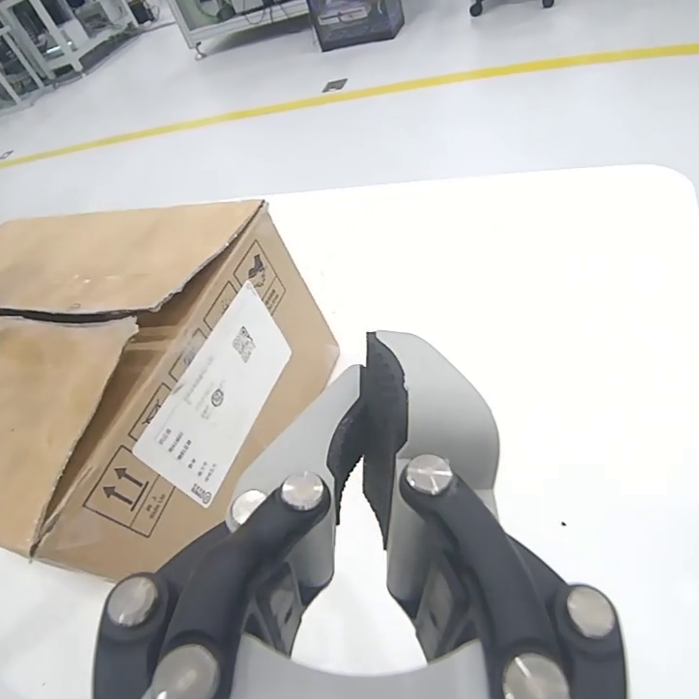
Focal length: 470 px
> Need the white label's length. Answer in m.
0.125 meters
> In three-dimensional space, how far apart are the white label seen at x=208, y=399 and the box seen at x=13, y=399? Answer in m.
0.104 meters
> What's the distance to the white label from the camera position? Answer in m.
0.284 meters
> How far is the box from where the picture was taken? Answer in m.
0.257 meters
